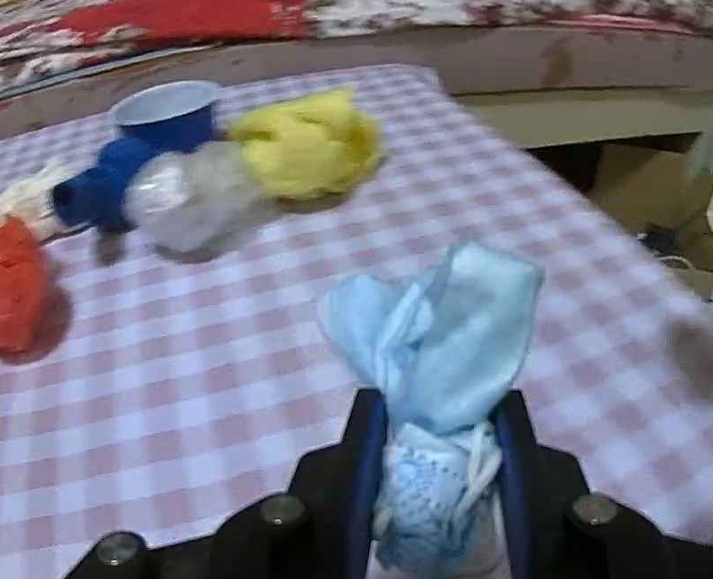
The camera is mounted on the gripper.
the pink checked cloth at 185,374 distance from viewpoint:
23.4 centimeters
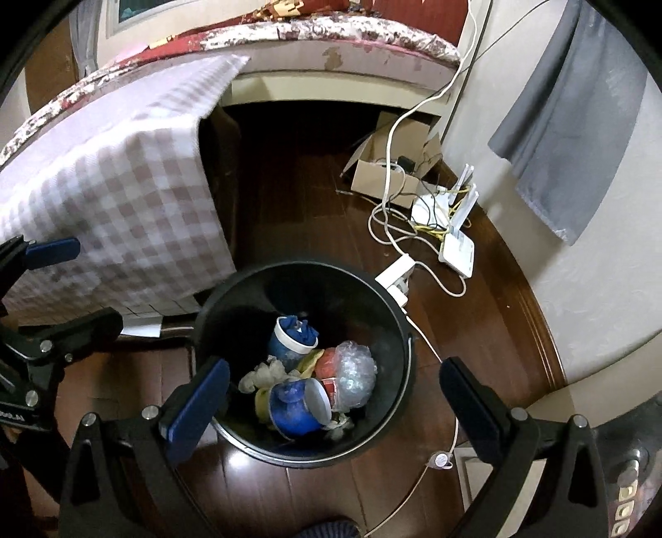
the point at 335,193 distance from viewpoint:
77.0 centimeters
